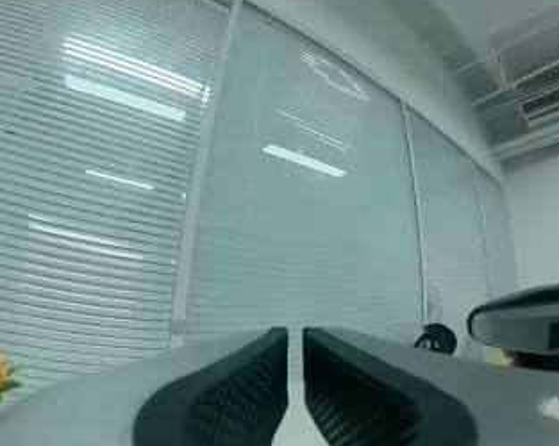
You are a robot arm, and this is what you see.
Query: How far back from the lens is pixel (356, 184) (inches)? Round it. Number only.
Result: 41
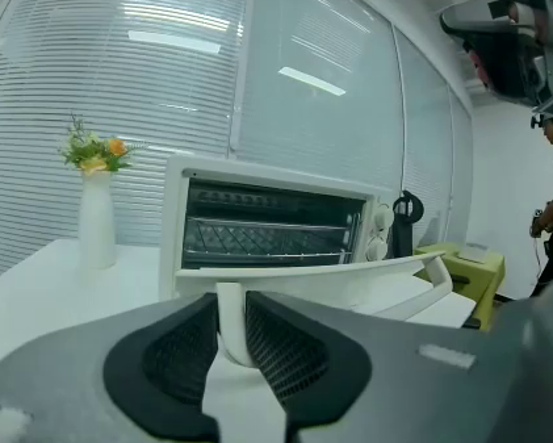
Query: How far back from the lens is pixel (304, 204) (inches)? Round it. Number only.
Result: 14
